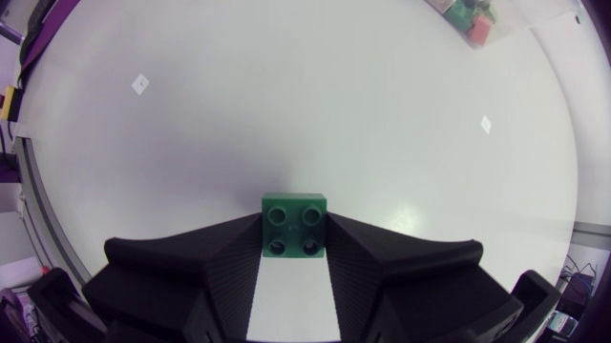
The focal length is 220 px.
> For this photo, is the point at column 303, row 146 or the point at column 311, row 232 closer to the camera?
The point at column 311, row 232
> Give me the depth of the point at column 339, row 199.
15.3cm
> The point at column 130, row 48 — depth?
15.3cm
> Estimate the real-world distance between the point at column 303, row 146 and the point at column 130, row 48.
20.7cm
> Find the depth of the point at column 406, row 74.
16.2cm
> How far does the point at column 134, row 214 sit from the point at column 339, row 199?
17.2cm
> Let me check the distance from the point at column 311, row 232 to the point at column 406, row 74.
15.4cm
